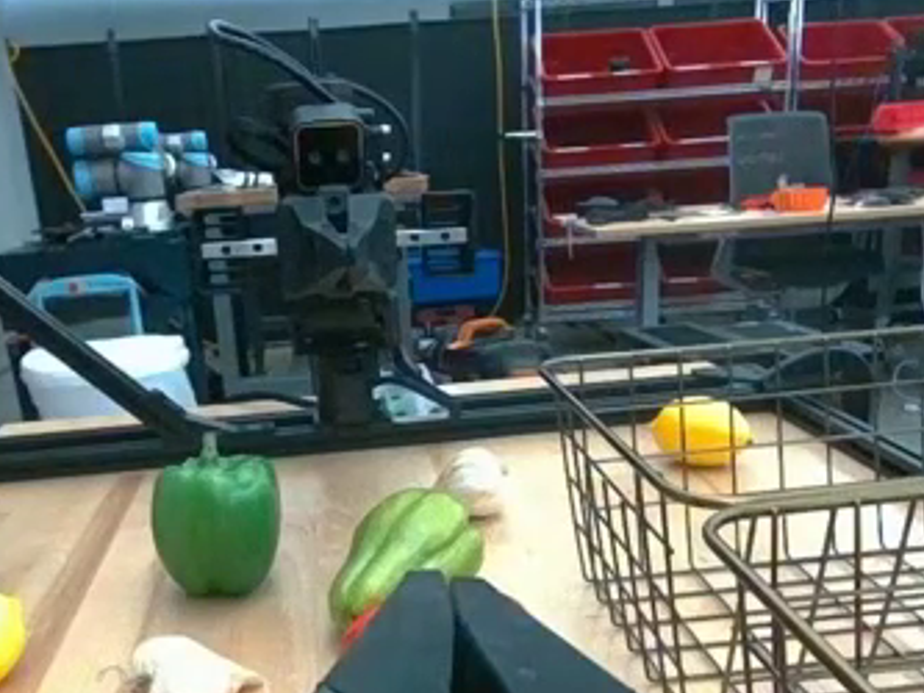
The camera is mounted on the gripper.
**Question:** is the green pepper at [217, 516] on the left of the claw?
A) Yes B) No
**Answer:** A

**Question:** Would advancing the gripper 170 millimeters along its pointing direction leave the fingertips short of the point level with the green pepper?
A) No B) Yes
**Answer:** B

